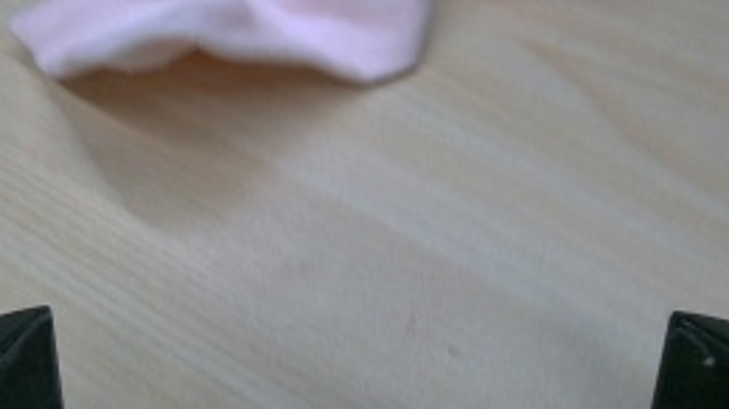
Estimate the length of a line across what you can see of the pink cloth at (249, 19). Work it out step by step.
Physical span ≈ 11.5 cm
Edges: (15, 19), (427, 19)
Apparent span = 427 − 15 = 412 px
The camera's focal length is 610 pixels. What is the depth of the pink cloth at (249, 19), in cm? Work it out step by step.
Distance from the camera = focal length × physical span ÷ apparent span = 610 × 11.5 ÷ 412 = 17.0 cm
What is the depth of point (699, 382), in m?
0.079
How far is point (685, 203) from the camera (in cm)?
14.5
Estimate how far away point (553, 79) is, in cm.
16.1
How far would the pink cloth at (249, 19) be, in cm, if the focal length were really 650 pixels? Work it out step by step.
Distance from the camera = focal length × physical span ÷ apparent span = 650 × 11.5 ÷ 412 = 18.1 cm
